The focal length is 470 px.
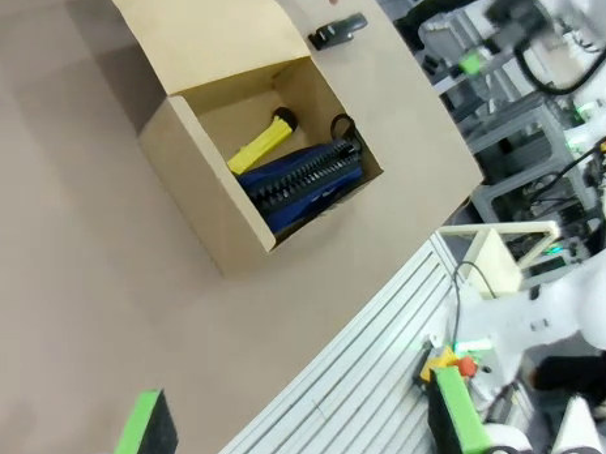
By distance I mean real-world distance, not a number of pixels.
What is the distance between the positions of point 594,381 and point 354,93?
2.259 metres

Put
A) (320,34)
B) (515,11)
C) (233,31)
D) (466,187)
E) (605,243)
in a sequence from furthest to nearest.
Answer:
(605,243), (466,187), (320,34), (515,11), (233,31)

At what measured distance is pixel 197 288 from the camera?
481 millimetres

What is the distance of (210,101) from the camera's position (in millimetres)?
541

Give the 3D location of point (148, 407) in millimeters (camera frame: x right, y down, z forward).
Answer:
(-44, 51, 123)

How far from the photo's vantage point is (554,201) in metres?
2.409

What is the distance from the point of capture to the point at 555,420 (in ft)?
7.388

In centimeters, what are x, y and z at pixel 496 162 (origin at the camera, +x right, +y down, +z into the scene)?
(116.3, -39.7, 267.9)

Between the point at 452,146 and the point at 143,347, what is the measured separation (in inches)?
29.71

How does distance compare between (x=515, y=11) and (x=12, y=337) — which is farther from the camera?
(x=515, y=11)

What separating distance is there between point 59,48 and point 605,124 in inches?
93.00

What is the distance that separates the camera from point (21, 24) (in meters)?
0.439

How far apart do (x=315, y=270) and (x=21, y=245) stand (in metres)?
0.347

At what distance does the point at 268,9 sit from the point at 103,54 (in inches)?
8.67

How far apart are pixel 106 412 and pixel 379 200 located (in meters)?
0.501

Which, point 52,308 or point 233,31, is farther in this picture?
point 233,31

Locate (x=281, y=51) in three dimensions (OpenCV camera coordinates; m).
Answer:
(-0.026, -0.218, 0.563)

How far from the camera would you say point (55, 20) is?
0.470 metres

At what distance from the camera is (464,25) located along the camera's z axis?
375.0 cm

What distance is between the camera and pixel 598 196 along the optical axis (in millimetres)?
2188

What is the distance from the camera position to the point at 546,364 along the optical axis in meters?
2.357

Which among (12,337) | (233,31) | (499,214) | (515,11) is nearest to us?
(12,337)

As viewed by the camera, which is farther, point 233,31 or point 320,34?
point 320,34
